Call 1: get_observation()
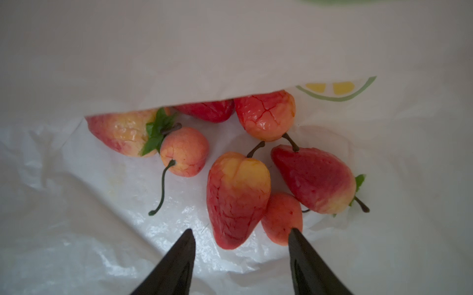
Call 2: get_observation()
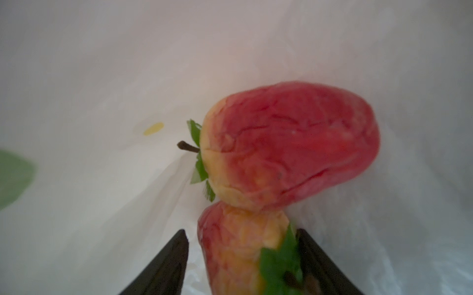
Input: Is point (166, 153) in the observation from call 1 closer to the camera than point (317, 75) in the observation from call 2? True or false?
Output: False.
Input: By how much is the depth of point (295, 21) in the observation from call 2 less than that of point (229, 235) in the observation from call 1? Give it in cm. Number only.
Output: 2.4
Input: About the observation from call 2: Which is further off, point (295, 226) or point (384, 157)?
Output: point (295, 226)
